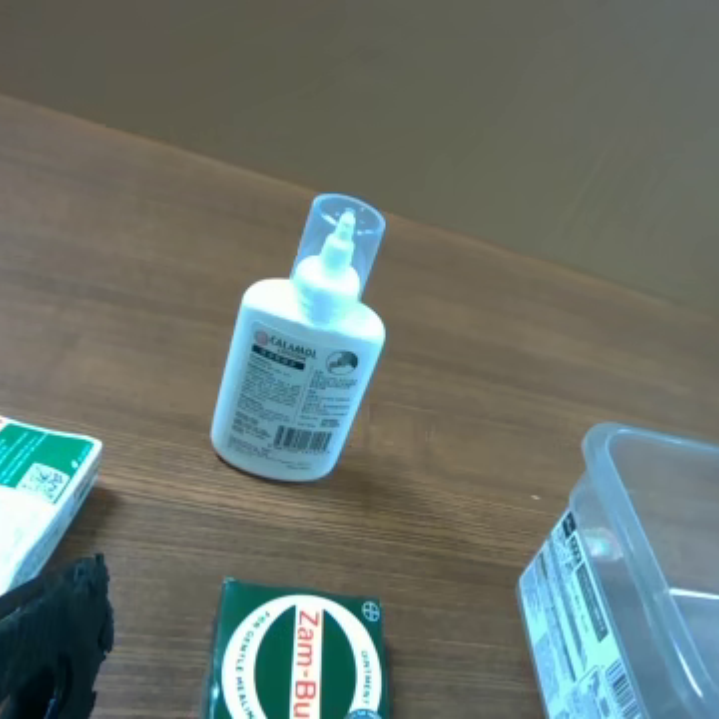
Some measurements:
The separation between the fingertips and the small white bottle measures 181mm.
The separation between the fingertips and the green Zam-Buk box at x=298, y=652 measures 151mm.
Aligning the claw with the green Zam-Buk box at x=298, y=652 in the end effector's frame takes 44mm to the left and 116mm down.
